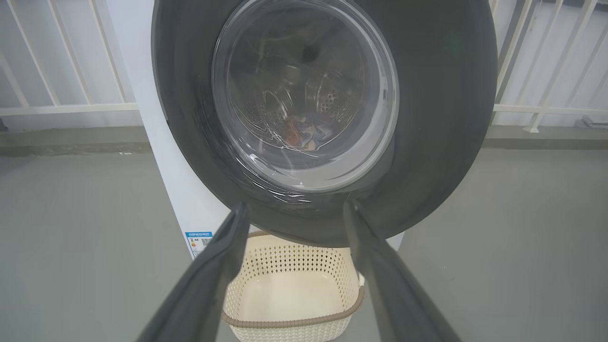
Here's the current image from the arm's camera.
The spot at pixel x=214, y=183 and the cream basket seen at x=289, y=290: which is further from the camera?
The cream basket seen at x=289, y=290
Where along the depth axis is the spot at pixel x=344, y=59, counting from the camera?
~401 mm
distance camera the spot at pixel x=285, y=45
~394 mm
